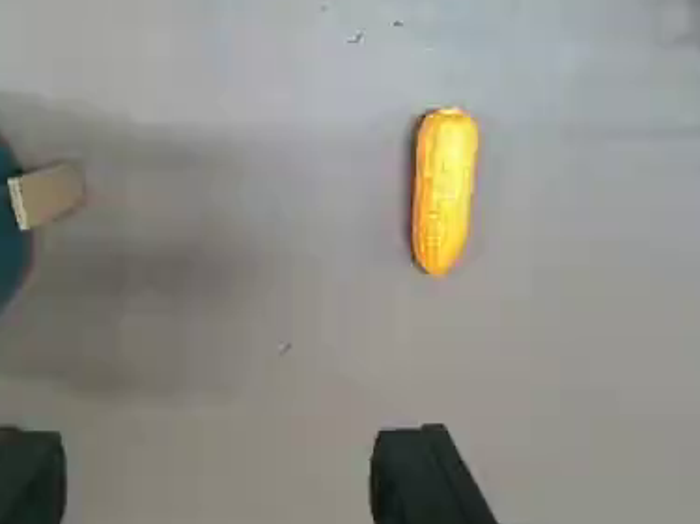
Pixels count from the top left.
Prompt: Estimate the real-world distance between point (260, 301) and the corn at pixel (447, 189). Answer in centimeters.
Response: They're about 18.2 centimeters apart.

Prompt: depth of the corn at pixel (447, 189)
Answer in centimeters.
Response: I'd estimate 57.1 centimeters.

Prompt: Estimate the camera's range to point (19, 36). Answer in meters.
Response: I'd estimate 0.538 meters.

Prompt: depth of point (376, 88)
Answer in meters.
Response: Roughly 0.584 meters.

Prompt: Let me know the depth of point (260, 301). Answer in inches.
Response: 24.2 inches.

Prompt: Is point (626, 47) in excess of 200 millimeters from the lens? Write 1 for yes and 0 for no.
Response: 1

